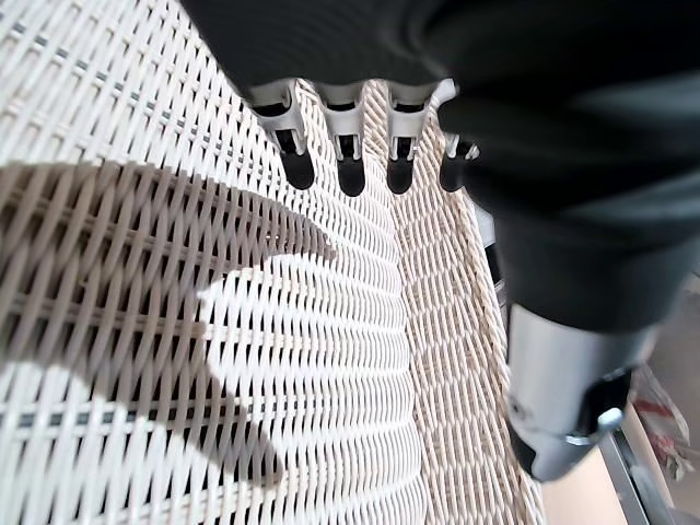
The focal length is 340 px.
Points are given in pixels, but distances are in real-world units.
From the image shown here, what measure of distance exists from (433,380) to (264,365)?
0.119 m

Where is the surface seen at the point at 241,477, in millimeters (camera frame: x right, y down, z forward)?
(-37, 62, 108)

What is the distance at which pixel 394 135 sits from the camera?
119mm

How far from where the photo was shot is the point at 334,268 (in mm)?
182

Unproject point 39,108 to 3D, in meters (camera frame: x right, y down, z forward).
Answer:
(-0.087, -0.047, 0.092)

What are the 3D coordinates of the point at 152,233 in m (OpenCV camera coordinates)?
(-0.065, -0.015, 0.109)

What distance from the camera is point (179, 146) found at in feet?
0.413

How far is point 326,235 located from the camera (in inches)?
7.28

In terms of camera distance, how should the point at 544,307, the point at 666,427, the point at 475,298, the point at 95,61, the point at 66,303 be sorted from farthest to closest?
the point at 666,427, the point at 475,298, the point at 95,61, the point at 66,303, the point at 544,307

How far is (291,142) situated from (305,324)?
7.5 centimetres

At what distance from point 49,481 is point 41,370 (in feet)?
0.080

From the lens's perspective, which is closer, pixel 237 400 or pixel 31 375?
pixel 31 375

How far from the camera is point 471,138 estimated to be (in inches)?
2.32

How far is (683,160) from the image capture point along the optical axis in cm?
4.5

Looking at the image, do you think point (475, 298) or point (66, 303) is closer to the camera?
point (66, 303)

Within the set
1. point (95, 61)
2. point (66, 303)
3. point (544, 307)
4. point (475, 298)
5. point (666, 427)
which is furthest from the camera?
point (666, 427)

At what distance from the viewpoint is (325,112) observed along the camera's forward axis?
108 millimetres

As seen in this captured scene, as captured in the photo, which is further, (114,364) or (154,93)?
(154,93)

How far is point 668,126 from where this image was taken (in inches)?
1.69

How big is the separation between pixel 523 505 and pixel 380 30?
0.695ft

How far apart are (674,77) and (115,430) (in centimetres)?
12.5

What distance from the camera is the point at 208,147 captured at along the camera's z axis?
0.137 m

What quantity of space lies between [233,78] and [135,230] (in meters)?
0.056
